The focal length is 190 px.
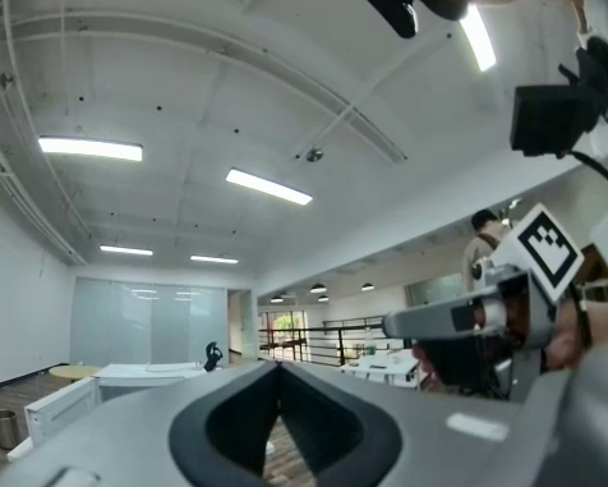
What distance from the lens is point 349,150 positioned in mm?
2693

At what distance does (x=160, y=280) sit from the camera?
13.089 feet

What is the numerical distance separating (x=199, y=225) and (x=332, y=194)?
3032 mm

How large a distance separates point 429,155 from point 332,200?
176.2 cm

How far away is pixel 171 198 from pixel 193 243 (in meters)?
1.919

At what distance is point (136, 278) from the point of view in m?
3.623

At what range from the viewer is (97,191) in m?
2.252

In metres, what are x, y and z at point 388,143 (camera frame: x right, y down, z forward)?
(1.147, -1.325, 2.403)

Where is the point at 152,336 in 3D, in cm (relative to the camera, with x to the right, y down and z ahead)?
(-360.9, 221.7, 337.1)

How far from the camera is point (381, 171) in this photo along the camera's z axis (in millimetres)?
2881

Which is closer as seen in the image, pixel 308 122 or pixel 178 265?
pixel 308 122

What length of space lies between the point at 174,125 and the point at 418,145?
127.00 inches

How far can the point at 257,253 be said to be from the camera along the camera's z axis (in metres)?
5.751

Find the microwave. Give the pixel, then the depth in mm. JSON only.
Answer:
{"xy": [118, 381], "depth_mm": 332}

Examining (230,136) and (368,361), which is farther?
(230,136)

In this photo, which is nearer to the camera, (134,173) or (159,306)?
(134,173)

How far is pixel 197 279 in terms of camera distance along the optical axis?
4.604 metres

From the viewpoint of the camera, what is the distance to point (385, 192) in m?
2.779
